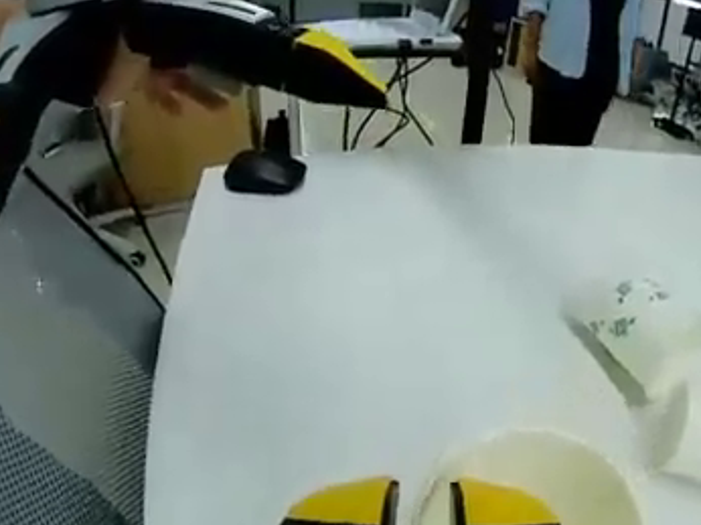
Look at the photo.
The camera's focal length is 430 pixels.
Q1. What's the 3D distance the point at (466, 351) to the point at (114, 335)? Use meters. Answer in a sentence.
A1. It's about 0.246 metres.

Q2. Tell me the distance from the camera to the point at (193, 272). Use meters. Tell me briefly.
A2. Estimated at 0.359 metres.

Q3. Straight-line distance, the point at (193, 272) to the point at (396, 189)? Use meters. Tell me briefly.
A3. Just about 0.237 metres.

